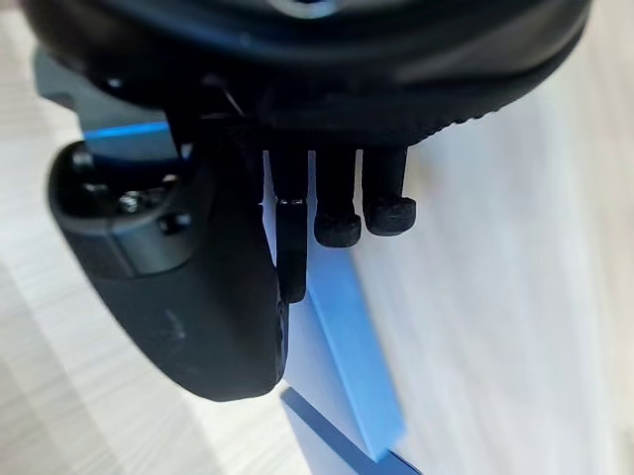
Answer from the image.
[request] what depth is the spot at (x=280, y=283) at
Report lengths in m. Answer in a sentence.
[reply] In camera coordinates, the spot at (x=280, y=283) has a depth of 0.136 metres.
[request] Estimate the distance from the camera to the spot at (x=280, y=324). Report lengths in m. Answer in a sentence.
[reply] The distance between the lens and the spot at (x=280, y=324) is 0.090 metres.
[request] How far is the spot at (x=280, y=283) located from the spot at (x=590, y=303) (m)? Reply in plain English.
[reply] Straight-line distance, the spot at (x=280, y=283) to the spot at (x=590, y=303): 0.123 metres.
